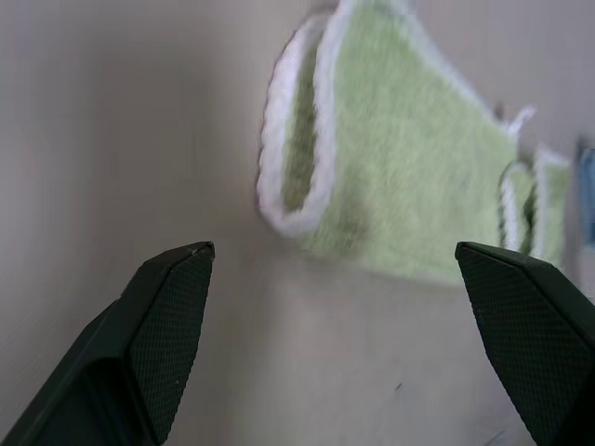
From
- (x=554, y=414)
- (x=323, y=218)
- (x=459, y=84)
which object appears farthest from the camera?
(x=459, y=84)

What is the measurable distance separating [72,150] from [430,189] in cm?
16.2

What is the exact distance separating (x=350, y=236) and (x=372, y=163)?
34 mm

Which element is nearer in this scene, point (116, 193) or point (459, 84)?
point (116, 193)

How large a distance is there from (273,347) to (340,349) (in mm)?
38

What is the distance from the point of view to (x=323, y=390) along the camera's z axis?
0.488 feet

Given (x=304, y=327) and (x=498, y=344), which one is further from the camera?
(x=304, y=327)

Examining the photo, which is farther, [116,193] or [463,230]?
[463,230]

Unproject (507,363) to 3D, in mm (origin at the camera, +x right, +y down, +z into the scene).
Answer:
(45, 30, 79)

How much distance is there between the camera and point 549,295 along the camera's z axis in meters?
0.066

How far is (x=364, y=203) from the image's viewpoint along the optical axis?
15.3cm

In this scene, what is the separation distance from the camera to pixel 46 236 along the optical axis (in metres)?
0.087

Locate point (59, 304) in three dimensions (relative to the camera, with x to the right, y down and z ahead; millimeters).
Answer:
(-57, 19, 87)

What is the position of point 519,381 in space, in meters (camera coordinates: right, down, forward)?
(0.045, 0.032, 0.074)

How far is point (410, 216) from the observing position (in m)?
0.179

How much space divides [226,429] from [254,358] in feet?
0.075

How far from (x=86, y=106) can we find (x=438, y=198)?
6.60 inches

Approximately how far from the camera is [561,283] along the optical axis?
69 millimetres

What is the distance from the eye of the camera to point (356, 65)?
0.146 meters

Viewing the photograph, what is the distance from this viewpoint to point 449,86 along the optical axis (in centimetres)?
20.9

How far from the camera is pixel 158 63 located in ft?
0.346

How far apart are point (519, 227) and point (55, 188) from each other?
0.284 m

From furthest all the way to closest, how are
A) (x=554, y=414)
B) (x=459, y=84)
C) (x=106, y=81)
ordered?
1. (x=459, y=84)
2. (x=106, y=81)
3. (x=554, y=414)
